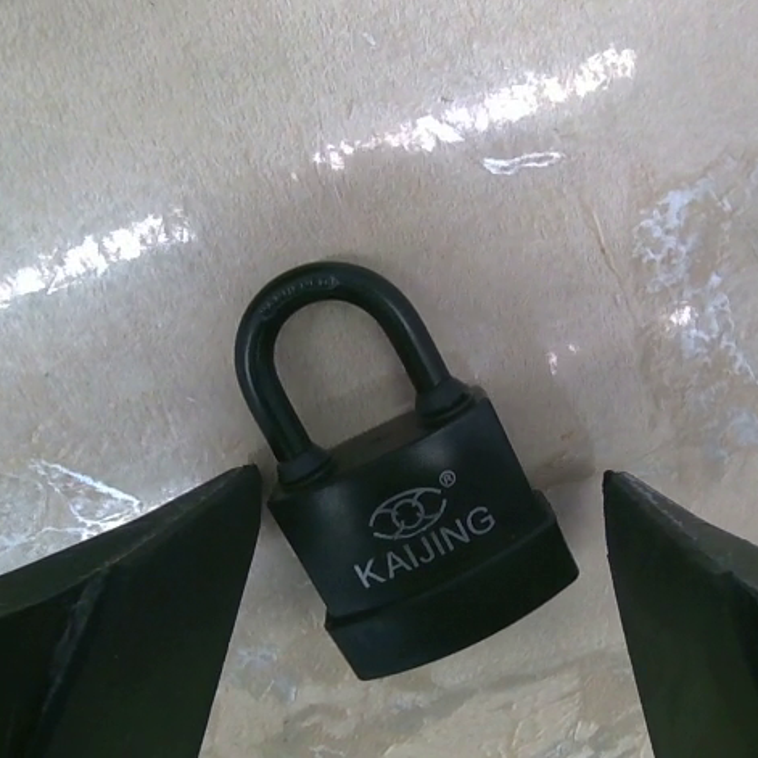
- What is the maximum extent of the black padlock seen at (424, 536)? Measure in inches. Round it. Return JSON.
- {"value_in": 3}
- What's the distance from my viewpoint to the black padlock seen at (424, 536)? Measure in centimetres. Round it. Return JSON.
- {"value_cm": 13}
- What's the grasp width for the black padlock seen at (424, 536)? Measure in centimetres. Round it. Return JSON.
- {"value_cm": 5}
